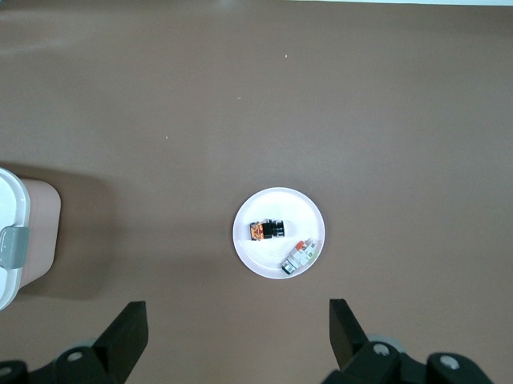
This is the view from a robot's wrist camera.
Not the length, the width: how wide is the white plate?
Around 7.2 inches

